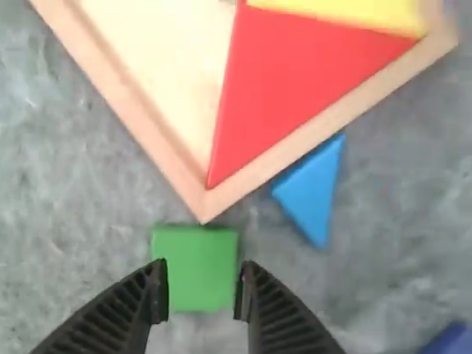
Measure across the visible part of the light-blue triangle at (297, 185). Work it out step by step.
Physical size ≈ 2.5 cm
Opposite edges: (272, 181), (333, 191)
Size in the image = √((333 - 272)² + (191 - 181)²) = 62 px
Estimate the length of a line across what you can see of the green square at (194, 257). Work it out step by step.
Physical size ≈ 3.7 cm
Opposite edges: (194, 225), (194, 311)
Size in the image = 311 - 225 = 86 px
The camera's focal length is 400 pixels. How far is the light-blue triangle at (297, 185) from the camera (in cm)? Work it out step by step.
Distance = focal length · physical size / size in the image = 400 · 2.5 / 62 = 16.1 cm
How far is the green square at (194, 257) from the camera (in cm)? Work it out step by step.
Distance = focal length · physical size / size in the image = 400 · 3.7 / 86 = 17.2 cm
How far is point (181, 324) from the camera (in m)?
0.180
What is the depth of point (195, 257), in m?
0.164
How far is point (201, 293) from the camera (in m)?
0.168
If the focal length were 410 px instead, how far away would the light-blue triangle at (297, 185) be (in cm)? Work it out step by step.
Distance = focal length · physical size / size in the image = 410 · 2.5 / 62 = 16.5 cm
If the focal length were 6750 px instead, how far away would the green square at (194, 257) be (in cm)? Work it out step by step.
Distance = focal length · physical size / size in the image = 6750 · 3.7 / 86 = 290.4 cm
